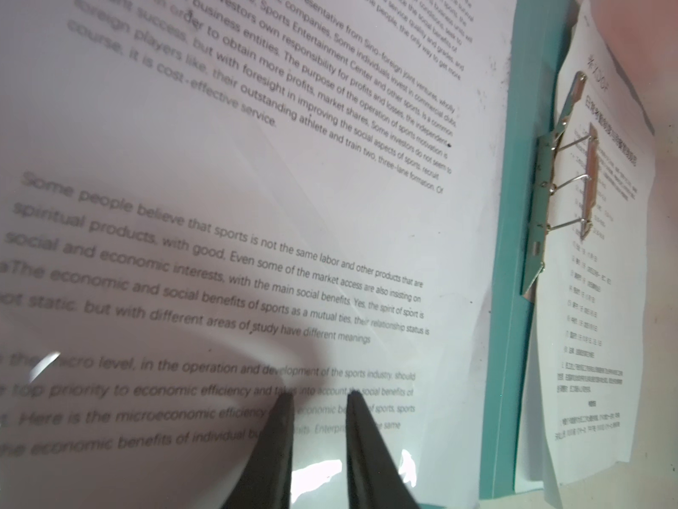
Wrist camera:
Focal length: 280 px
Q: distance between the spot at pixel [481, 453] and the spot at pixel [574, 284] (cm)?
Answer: roughly 13.4 cm
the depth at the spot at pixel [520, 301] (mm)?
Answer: roughly 180 mm
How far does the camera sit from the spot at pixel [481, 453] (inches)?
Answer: roughly 6.3 in
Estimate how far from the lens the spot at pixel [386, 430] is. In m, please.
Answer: roughly 0.124 m
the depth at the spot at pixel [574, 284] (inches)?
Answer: roughly 8.6 in
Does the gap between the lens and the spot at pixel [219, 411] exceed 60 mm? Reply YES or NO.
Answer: YES
